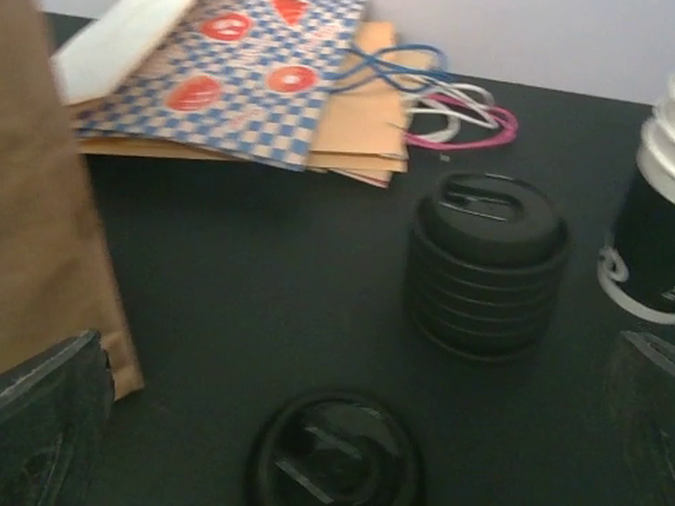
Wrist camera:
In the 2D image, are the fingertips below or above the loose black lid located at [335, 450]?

The fingertips appear above the loose black lid located at [335, 450] in the 2D image.

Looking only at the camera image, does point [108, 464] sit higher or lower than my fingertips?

In the camera image, point [108, 464] appears lower than the fingertips.

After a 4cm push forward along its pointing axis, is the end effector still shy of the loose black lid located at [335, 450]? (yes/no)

Yes

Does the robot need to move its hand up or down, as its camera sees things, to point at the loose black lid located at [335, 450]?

That's a move down.

